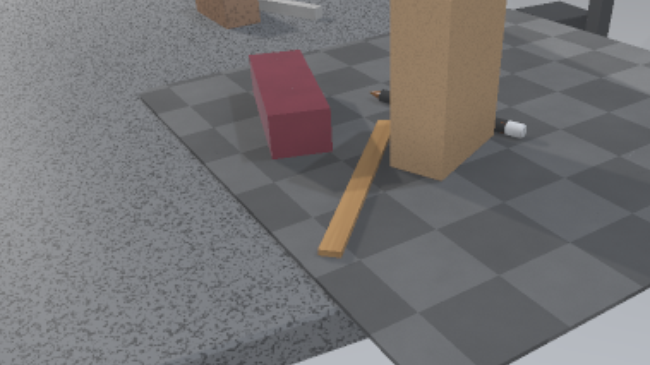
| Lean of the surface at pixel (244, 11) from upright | 0 deg |
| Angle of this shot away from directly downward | 61 deg |
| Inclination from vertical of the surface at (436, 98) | 0 deg |
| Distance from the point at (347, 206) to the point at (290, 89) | 12.1 cm |
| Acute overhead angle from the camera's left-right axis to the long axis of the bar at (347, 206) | 75 deg |
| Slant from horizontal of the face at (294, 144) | 90 deg |
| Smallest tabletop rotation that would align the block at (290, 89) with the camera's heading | 9 deg |
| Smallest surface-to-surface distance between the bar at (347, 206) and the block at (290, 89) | 2.2 cm |
